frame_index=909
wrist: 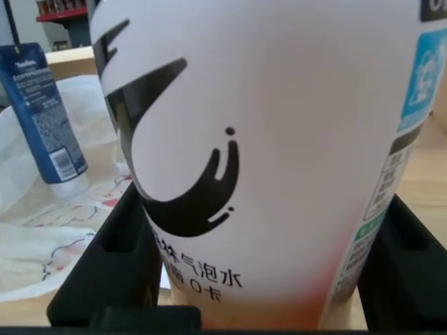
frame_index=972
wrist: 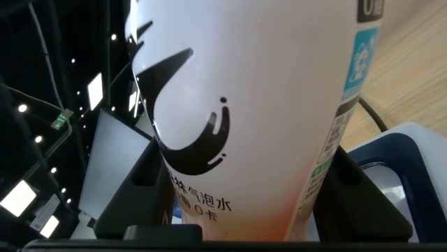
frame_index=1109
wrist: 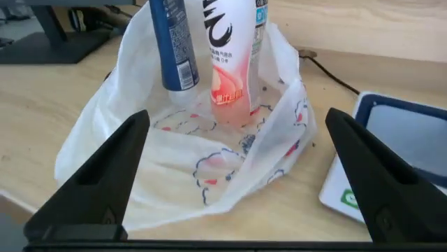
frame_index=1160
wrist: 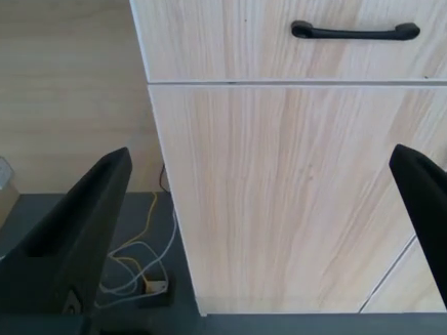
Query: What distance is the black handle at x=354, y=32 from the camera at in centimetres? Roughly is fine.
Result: Judging by eye, the black handle at x=354, y=32 is 36 cm from the camera.
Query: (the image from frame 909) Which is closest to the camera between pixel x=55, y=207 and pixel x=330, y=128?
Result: Between pixel x=55, y=207 and pixel x=330, y=128, the one that comes first in depth is pixel x=330, y=128.
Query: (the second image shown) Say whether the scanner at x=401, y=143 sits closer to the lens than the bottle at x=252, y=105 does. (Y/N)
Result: N.
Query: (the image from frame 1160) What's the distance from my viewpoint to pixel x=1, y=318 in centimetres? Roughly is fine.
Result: Along the camera's viewing axis, pixel x=1, y=318 is 6 cm out.
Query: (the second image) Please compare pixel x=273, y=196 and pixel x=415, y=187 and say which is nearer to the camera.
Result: In the depth comparison of pixel x=273, y=196 and pixel x=415, y=187, the closer one is pixel x=273, y=196.
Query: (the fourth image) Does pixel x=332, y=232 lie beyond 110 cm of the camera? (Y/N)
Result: N.
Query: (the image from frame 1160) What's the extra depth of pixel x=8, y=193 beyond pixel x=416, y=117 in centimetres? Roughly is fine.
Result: Depth-wise, pixel x=8, y=193 exceeds pixel x=416, y=117 by 79 cm.
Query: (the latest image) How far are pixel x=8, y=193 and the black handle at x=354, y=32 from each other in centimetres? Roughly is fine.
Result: The Euclidean distance from pixel x=8, y=193 to the black handle at x=354, y=32 measures 129 cm.
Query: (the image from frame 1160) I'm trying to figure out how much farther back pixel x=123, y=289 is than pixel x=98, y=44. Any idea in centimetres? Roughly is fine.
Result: With pixel x=98, y=44 set to zero depth, pixel x=123, y=289 sits at 16 cm.
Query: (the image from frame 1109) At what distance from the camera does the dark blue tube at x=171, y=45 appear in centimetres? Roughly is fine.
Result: The picture puts the dark blue tube at x=171, y=45 at a depth of 29 cm.
